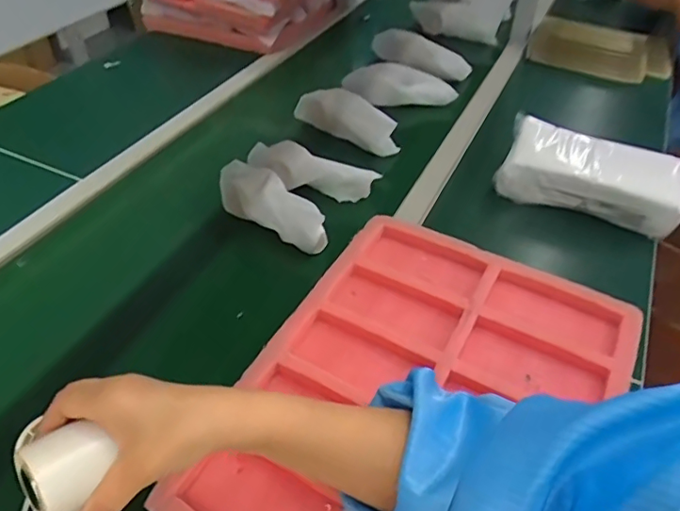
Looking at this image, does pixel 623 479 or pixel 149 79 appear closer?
pixel 623 479

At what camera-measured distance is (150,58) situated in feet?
3.979

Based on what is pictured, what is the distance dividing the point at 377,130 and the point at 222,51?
541 millimetres

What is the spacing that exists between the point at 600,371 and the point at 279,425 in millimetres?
355

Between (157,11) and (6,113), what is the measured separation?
451 millimetres

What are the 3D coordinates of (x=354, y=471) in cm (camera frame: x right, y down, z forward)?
(1.0, 15.5, 38.2)

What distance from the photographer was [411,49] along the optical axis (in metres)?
1.078

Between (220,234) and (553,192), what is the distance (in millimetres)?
472

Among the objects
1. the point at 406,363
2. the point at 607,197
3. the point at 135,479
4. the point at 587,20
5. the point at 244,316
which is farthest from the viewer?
the point at 587,20

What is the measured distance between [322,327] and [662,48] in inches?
37.88

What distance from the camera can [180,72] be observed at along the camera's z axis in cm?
122.1

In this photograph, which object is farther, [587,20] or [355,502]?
[587,20]

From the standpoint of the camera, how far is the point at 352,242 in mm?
645

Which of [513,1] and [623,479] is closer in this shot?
[623,479]

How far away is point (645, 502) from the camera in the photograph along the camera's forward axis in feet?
0.826

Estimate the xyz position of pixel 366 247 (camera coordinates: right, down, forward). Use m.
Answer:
(0.033, -0.010, 0.650)

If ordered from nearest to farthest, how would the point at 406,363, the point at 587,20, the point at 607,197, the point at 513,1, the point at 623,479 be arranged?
the point at 623,479
the point at 406,363
the point at 607,197
the point at 587,20
the point at 513,1

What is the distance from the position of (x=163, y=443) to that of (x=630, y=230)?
26.17 inches

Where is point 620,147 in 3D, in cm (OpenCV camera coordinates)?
(39.3, -15.1, 74.4)

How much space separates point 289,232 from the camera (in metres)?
0.684

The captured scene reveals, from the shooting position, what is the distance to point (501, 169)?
758 millimetres

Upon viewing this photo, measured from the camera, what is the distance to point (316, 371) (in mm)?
522

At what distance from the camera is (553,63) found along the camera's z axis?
1.091m
